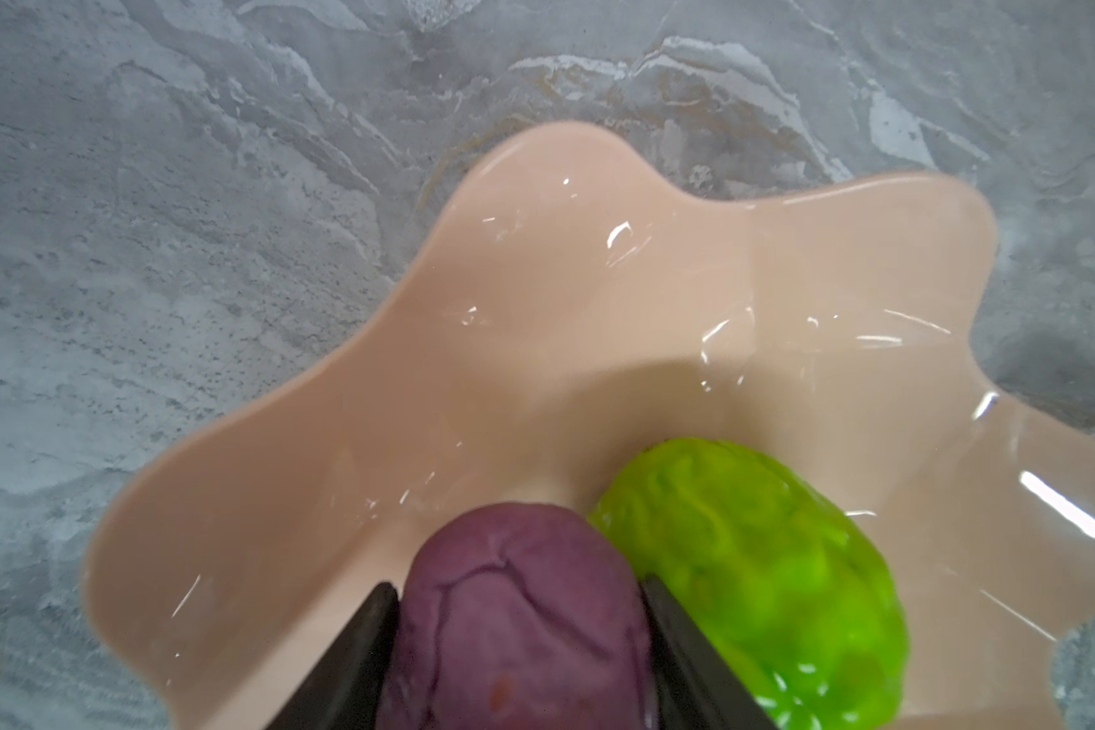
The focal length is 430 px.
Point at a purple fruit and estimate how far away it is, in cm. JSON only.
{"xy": [512, 660], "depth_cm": 6.8}
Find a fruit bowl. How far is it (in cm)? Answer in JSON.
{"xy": [311, 459], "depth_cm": 9.5}
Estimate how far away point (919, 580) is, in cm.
13.8
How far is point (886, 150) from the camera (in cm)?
17.2
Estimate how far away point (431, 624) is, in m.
0.072
